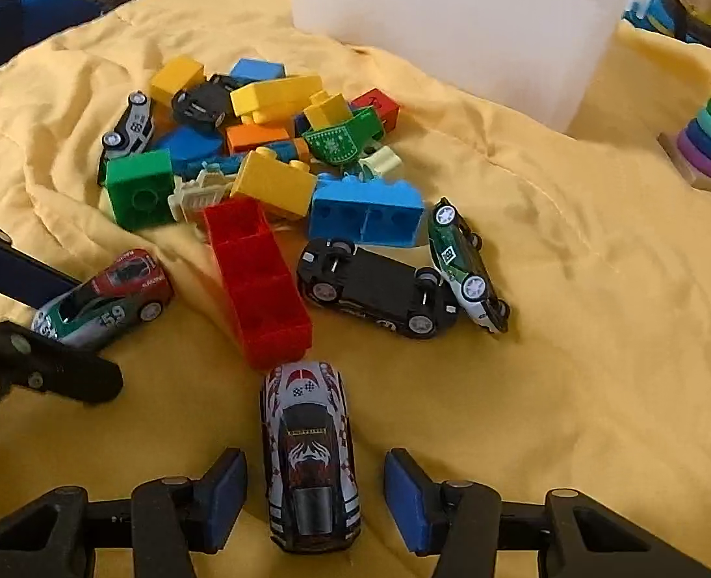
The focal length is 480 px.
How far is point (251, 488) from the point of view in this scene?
0.14 meters

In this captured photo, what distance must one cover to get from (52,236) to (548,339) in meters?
0.22

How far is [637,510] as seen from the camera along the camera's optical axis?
15.0cm

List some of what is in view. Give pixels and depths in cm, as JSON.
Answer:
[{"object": "long red block", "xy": [257, 283], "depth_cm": 17.0}, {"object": "green car", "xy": [465, 270], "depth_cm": 18.2}, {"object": "upturned black car", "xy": [375, 293], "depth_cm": 18.0}]

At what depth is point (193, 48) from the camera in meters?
0.30

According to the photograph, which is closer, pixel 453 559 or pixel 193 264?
pixel 453 559

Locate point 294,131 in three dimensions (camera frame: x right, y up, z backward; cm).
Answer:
(-3.0, 8.1, -23.7)

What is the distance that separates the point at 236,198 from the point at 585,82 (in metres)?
0.22

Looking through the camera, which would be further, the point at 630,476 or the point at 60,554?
the point at 630,476

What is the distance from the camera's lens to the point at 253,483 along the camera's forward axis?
0.14 meters

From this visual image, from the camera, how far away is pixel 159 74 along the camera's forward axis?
23.5cm

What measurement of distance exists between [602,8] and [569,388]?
201mm

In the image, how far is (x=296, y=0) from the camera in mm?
311

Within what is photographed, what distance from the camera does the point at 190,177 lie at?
21.4 centimetres

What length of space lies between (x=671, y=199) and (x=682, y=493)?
0.20 metres

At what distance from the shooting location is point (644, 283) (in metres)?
0.22

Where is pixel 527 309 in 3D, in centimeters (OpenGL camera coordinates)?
(7.3, -0.7, -19.7)

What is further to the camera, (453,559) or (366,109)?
(366,109)
